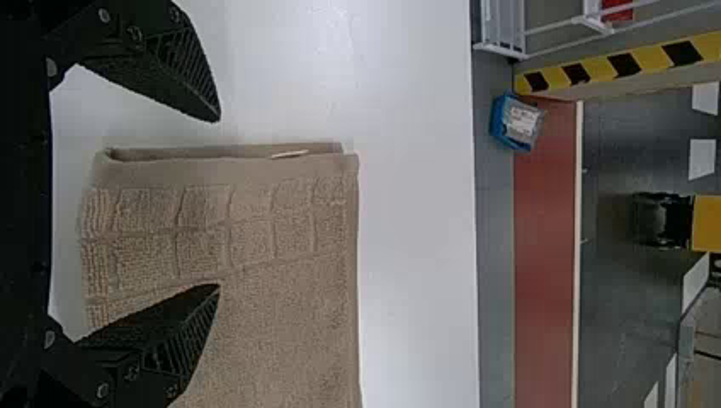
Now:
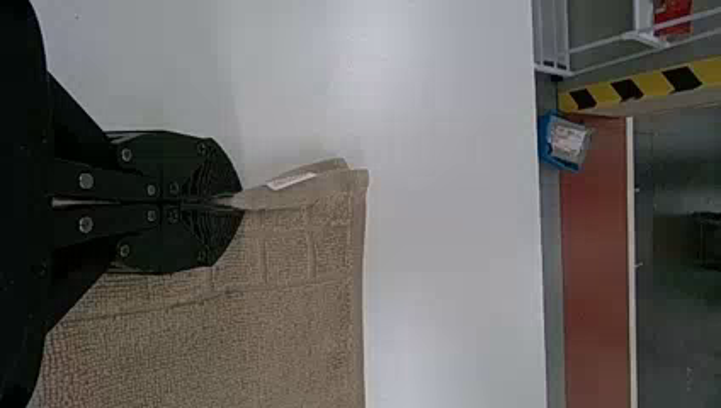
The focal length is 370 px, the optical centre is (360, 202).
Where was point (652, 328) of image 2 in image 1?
[593, 299]
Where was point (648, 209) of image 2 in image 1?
[594, 189]
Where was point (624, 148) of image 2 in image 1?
[574, 131]
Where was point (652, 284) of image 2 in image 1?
[595, 259]
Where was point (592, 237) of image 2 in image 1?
[543, 215]
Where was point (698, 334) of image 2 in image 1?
[632, 302]
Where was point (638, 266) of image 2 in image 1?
[583, 241]
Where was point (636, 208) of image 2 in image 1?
[584, 187]
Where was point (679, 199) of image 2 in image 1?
[621, 180]
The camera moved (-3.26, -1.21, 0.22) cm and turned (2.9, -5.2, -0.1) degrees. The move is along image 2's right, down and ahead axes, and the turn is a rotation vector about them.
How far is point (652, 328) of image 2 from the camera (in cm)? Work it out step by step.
Same point in image 1: (593, 299)
Lens distortion: small
With the camera's turn undone = (593, 299) rotated by (-2.9, 5.2, 0.1) degrees = (647, 327)
Parallax in x = 647 − 652 = -5 px, too small to triangulate
Estimated depth ≈ 268.5 cm
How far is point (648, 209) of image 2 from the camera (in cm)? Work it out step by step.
Same point in image 1: (594, 189)
Lens distortion: small
With the camera's turn undone = (594, 189) rotated by (-2.9, 5.2, 0.1) degrees = (644, 208)
Parallax in x = 644 − 648 = -4 px, too small to triangulate
Estimated depth ≈ 257.2 cm
